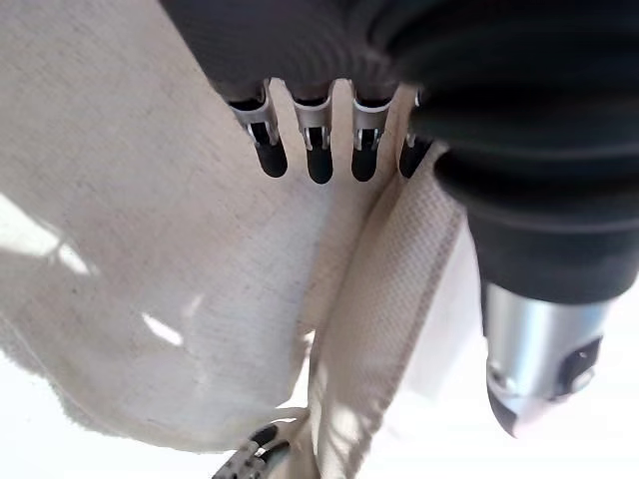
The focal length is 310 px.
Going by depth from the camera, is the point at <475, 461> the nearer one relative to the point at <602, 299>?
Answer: No
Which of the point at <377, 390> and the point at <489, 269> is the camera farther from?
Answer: The point at <377, 390>
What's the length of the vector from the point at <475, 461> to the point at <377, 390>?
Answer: Approximately 10.7 cm
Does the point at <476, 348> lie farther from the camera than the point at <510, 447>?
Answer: No
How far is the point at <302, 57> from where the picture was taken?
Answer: Approximately 6.7 cm
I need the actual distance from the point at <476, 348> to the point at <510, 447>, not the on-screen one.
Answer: Approximately 8.4 cm
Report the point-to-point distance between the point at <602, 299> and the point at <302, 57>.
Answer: Approximately 8.3 cm
